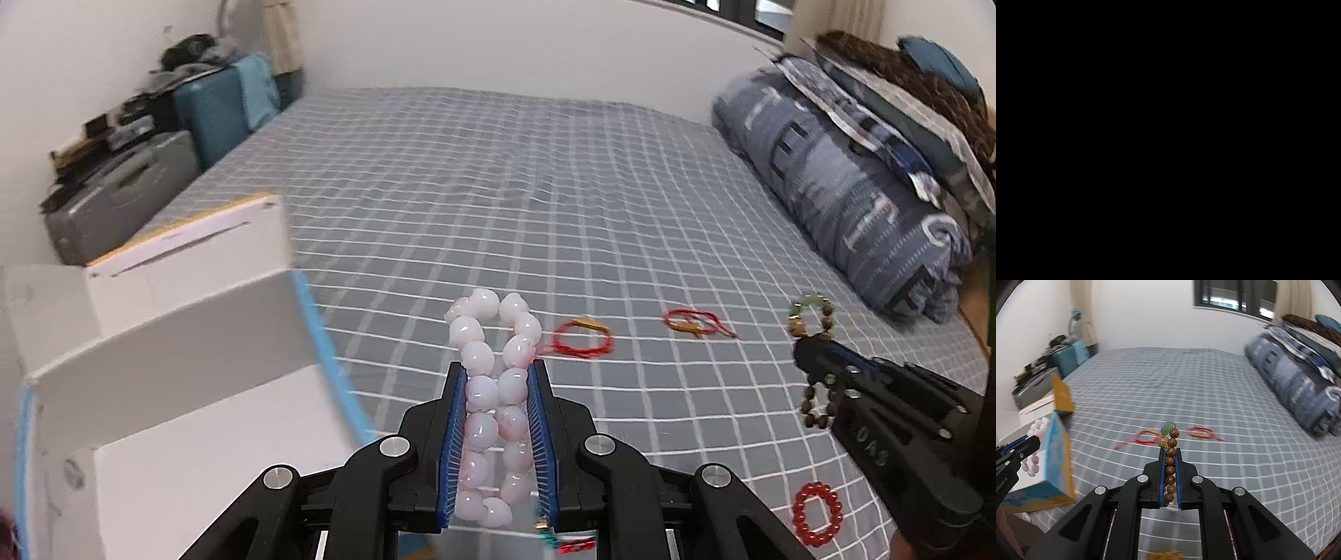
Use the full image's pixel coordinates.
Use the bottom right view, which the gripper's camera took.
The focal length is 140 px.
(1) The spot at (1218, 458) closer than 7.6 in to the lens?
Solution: no
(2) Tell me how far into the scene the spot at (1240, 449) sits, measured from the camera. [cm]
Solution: 33.6 cm
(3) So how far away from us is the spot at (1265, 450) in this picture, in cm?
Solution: 32.0 cm
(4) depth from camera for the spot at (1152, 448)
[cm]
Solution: 35.2 cm
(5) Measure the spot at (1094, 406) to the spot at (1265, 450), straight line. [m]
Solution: 0.644 m
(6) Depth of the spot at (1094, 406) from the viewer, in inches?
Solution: 20.3 in
